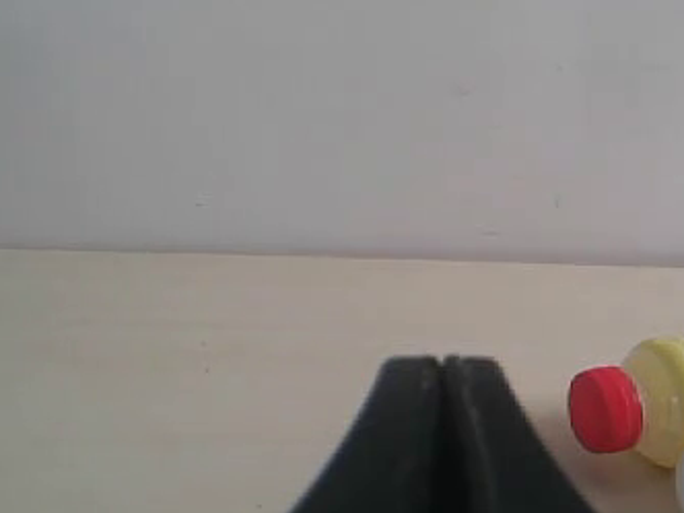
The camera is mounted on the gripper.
[INFO] required lateral move for the yellow bottle at [682, 388]: Right.
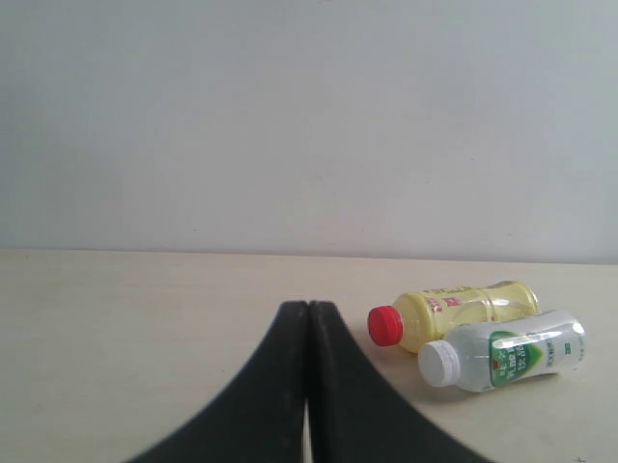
[INFO] required lateral move for the green label at [514, 357]: Right.
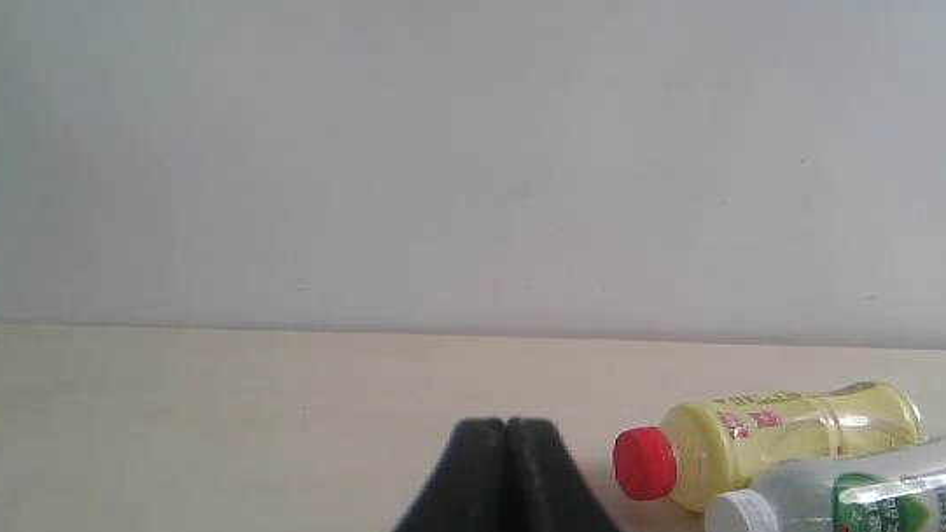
[INFO] required lateral move for the white bottle at [815, 520]: Right.
